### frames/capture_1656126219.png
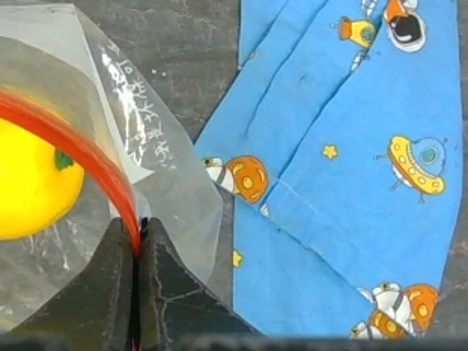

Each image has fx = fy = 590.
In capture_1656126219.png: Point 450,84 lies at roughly forty-eight centimetres from the camera.
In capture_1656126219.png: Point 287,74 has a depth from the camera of forty-three centimetres.
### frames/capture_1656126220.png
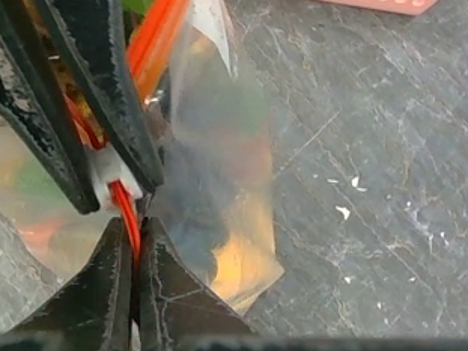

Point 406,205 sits forty-four centimetres from the camera.
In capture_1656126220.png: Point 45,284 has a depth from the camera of thirty-four centimetres.
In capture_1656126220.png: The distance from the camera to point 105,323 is eight centimetres.
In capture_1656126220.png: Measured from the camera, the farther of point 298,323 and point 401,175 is point 401,175.
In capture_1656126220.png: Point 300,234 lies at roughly forty centimetres from the camera.
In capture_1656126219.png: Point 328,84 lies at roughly forty-five centimetres from the camera.
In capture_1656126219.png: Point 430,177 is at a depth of forty-seven centimetres.
